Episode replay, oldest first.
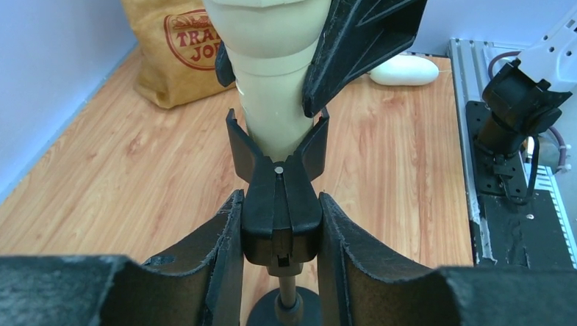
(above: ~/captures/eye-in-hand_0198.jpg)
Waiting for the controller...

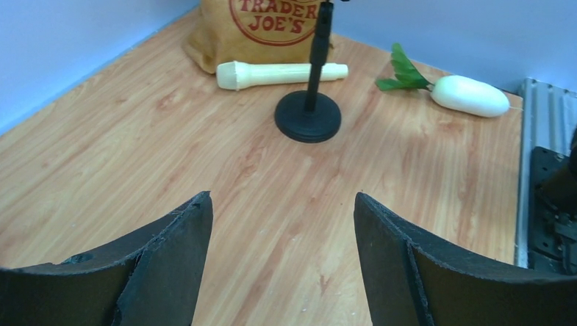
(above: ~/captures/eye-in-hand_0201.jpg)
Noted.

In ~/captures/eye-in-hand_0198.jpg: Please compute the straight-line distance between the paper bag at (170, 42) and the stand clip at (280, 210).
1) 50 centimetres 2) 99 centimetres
1)

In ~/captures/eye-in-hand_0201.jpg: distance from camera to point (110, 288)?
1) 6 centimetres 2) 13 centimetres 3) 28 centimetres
1)

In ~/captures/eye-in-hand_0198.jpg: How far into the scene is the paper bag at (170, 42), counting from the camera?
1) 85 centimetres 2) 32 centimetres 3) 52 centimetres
3)

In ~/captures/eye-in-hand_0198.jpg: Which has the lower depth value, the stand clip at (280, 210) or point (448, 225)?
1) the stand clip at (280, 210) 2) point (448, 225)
1)

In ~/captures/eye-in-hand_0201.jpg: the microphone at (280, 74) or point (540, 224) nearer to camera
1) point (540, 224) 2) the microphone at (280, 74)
1)

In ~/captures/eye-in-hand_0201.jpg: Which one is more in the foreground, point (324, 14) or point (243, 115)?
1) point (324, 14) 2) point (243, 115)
1)

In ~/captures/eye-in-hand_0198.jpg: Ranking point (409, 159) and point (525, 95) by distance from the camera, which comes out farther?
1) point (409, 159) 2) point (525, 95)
1)

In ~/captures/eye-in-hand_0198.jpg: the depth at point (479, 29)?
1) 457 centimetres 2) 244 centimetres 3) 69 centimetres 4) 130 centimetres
3)

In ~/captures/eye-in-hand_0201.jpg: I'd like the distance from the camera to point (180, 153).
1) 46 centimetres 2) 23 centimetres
1)

